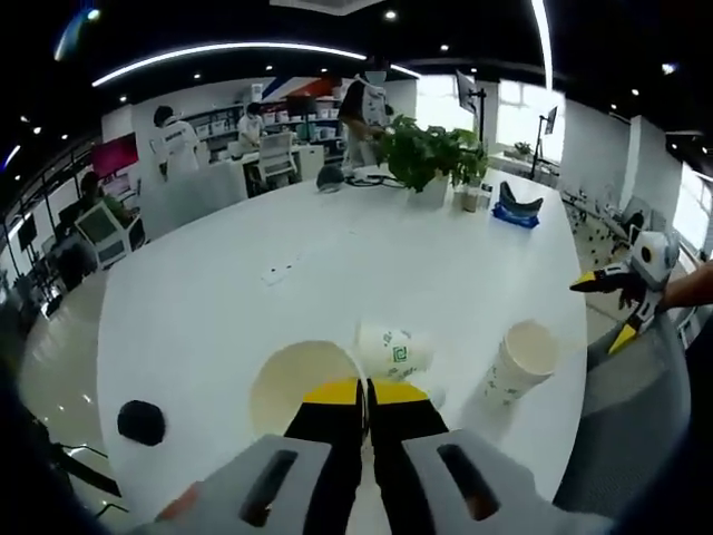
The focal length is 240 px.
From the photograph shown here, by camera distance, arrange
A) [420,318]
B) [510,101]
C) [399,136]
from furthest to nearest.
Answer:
[510,101], [399,136], [420,318]

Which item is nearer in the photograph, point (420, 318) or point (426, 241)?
point (420, 318)

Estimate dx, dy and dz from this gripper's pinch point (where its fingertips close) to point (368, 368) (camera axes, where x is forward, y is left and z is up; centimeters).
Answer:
(11.8, -0.9, -6.0)

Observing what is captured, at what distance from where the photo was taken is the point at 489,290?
407mm

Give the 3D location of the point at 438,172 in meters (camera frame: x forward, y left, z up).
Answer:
(0.710, -0.253, 0.315)

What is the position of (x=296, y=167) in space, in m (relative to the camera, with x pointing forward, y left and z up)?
(2.832, 0.858, 1.309)

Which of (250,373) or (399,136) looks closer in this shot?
(250,373)

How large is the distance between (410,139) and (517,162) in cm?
316.9

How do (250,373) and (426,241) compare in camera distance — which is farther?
(426,241)

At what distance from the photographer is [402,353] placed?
24.6cm

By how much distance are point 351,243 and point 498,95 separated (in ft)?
18.381

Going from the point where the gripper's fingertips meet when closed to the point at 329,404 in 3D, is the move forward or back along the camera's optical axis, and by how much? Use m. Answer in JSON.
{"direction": "back", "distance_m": 0.039}

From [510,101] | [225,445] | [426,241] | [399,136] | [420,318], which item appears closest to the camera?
[225,445]

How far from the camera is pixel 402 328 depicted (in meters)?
0.344

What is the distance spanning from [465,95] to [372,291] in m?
2.098

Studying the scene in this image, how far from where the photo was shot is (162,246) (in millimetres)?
609

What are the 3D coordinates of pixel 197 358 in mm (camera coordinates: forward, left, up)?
(282, 256, -142)

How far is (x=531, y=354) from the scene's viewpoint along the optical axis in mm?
177

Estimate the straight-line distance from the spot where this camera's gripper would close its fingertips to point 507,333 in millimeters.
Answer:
173

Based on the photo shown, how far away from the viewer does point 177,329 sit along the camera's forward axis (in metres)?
0.326

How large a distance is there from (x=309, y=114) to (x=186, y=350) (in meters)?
4.346

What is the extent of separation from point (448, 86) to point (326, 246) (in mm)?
5835

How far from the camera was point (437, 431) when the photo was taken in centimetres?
6.2

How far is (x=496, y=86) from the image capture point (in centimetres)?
340.6

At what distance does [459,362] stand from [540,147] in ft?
10.466

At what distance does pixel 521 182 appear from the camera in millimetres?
1298

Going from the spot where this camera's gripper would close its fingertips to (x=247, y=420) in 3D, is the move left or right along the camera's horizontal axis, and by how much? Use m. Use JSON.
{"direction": "left", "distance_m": 0.135}
